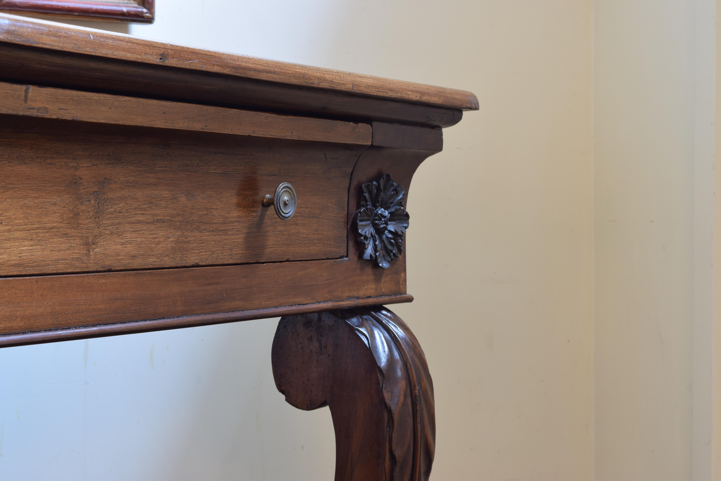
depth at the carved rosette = 68.8 centimetres
